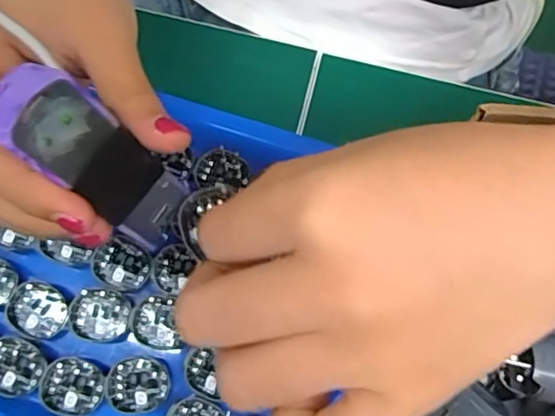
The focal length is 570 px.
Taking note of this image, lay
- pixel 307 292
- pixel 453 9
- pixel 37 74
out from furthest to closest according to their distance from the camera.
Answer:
pixel 453 9
pixel 37 74
pixel 307 292

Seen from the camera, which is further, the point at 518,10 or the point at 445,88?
the point at 518,10

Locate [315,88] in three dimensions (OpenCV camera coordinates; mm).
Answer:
(22, -68, 319)

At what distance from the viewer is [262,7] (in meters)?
0.35

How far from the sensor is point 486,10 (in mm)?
357

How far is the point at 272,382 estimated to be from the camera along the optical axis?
145 millimetres

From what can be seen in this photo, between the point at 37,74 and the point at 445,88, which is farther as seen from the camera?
the point at 445,88

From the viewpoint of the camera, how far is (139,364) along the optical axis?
272mm

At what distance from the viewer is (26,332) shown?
274mm

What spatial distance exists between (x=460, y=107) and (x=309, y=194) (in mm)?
182

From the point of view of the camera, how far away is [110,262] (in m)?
0.28

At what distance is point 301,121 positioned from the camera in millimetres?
315

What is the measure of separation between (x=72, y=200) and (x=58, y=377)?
0.13 m

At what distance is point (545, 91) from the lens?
596mm

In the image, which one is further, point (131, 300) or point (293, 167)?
point (131, 300)

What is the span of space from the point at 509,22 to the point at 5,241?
0.33m

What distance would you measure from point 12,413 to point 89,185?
143 mm

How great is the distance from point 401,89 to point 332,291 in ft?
0.66

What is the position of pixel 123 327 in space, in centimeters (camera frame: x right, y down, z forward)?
(-7.3, 5.6, 27.5)

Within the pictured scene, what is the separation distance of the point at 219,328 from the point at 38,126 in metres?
0.08

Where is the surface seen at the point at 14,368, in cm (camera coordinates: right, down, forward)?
(-12.2, 7.4, 27.0)

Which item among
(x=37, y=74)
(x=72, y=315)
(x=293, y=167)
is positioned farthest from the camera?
(x=72, y=315)

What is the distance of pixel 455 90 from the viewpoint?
29.5cm
